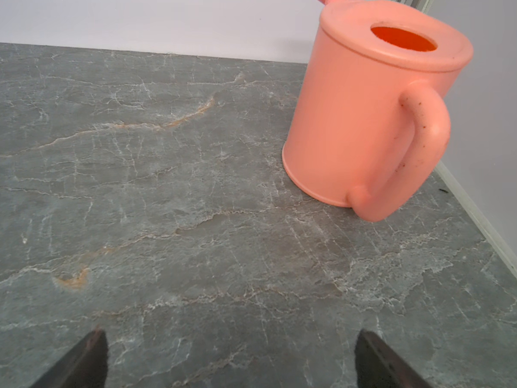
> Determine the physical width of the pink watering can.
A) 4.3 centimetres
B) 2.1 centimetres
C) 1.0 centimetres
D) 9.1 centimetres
D
